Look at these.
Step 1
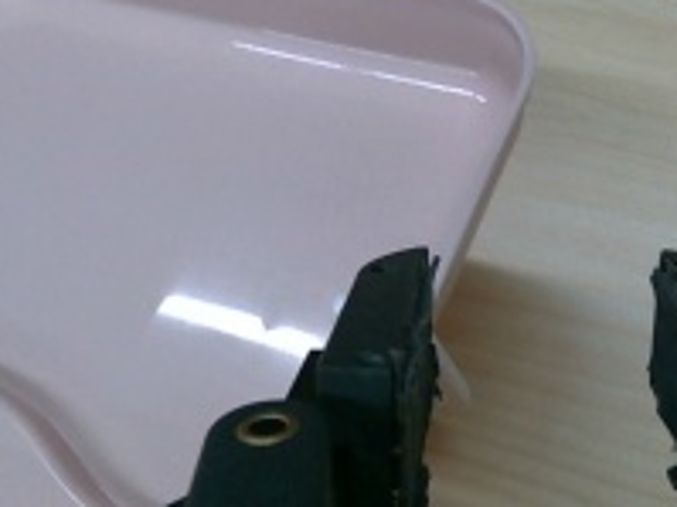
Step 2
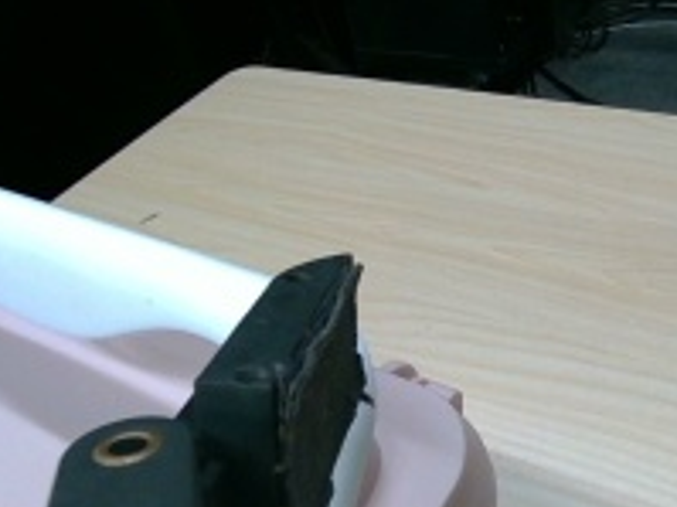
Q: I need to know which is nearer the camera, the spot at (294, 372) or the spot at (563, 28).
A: The spot at (294, 372)
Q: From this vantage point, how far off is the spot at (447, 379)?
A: 38.3 centimetres
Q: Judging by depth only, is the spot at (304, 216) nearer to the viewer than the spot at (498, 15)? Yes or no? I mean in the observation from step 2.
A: Yes
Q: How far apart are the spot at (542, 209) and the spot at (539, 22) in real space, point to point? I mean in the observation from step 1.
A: 8.2 centimetres
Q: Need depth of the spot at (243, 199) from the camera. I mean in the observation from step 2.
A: 56.7 centimetres
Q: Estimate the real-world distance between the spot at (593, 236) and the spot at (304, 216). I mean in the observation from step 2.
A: 20.3 centimetres
